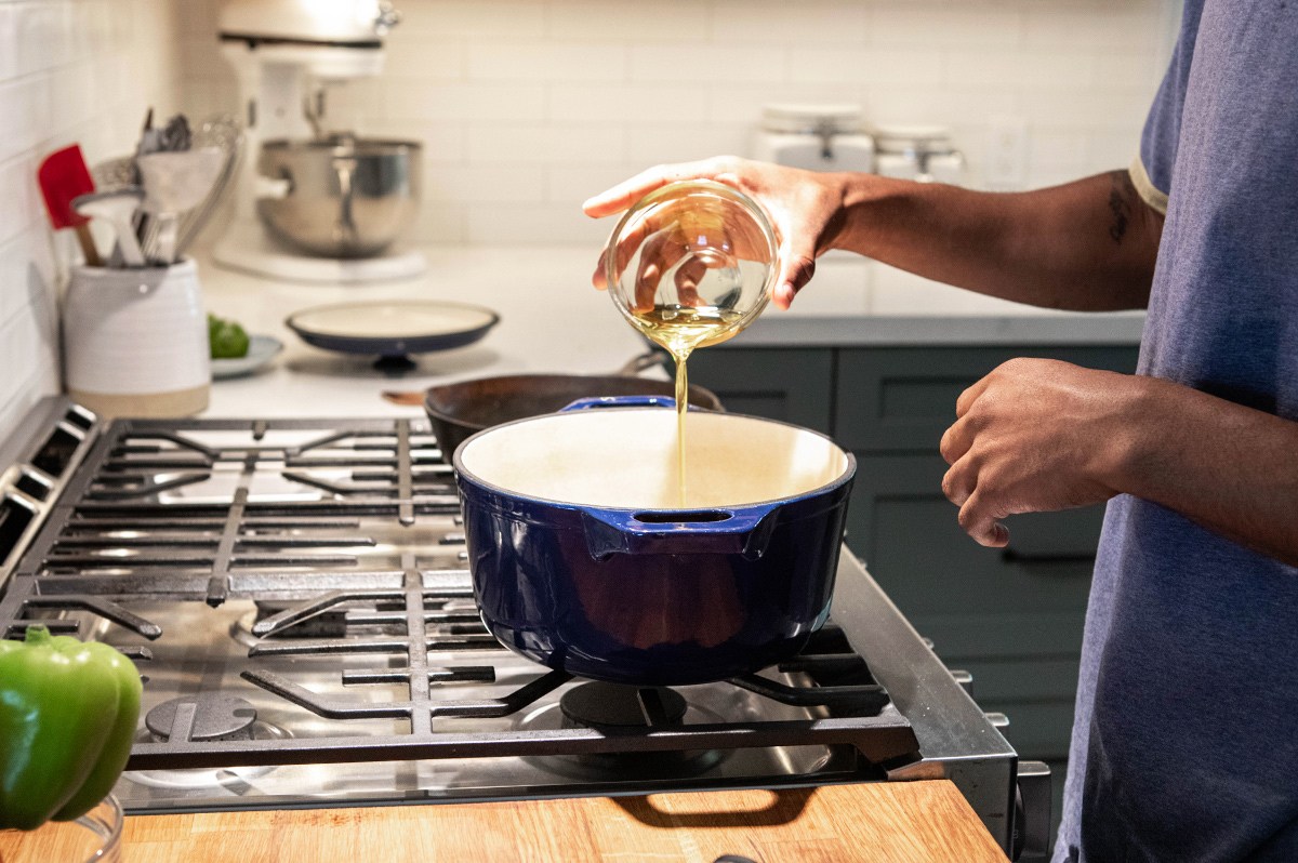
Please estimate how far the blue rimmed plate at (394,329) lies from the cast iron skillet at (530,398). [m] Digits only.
0.53

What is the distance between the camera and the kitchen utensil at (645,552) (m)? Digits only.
1.35

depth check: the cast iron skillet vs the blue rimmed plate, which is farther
blue rimmed plate

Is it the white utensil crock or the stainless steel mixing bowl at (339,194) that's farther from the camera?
stainless steel mixing bowl

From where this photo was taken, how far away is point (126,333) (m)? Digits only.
2.06

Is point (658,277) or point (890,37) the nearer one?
point (658,277)

